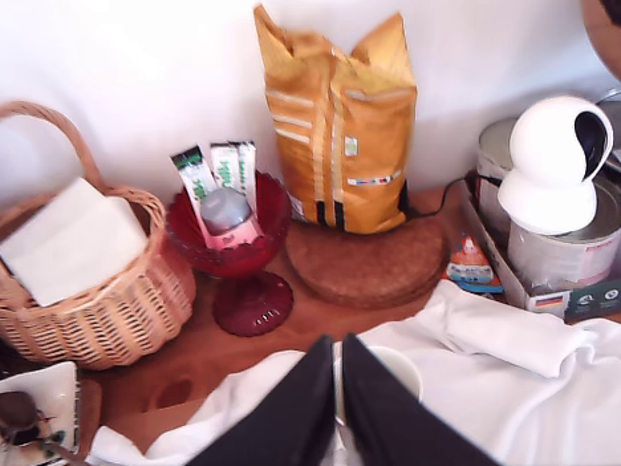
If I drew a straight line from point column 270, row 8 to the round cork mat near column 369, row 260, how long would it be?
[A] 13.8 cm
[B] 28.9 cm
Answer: [B] 28.9 cm
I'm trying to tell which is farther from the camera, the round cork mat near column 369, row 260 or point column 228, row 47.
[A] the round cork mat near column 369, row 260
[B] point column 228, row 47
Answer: [A] the round cork mat near column 369, row 260
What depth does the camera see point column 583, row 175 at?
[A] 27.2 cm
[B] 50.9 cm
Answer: [B] 50.9 cm
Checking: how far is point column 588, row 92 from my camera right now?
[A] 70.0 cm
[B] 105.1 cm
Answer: [A] 70.0 cm
